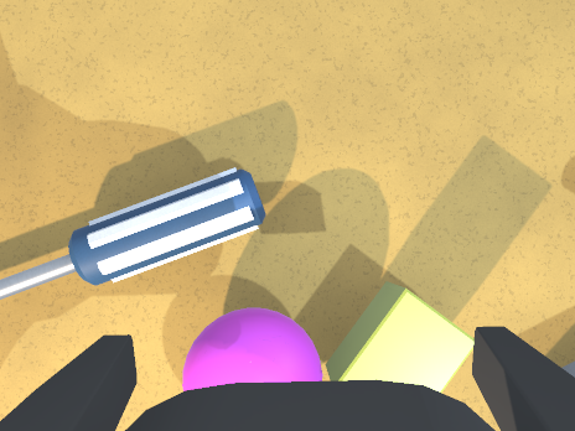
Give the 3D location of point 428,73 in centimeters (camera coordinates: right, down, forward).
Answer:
(6.3, -6.4, 26.1)

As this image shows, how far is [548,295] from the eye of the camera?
10.05 inches

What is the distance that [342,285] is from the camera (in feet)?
0.839

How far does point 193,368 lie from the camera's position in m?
0.211

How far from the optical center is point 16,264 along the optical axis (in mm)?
257

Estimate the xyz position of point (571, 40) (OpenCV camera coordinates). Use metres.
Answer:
(0.129, -0.079, 0.262)

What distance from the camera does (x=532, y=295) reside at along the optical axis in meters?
0.255

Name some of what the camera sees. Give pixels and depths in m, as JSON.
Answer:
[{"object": "ball", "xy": [250, 351], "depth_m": 0.205}, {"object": "block", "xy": [400, 343], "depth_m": 0.210}, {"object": "screwdriver", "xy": [145, 235], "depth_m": 0.232}]

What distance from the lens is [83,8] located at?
263 mm

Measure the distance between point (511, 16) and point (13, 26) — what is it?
0.224 metres

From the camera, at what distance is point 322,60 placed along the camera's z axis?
0.261m

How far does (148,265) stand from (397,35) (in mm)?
149

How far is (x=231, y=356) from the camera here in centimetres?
20.4

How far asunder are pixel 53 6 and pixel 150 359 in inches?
6.43
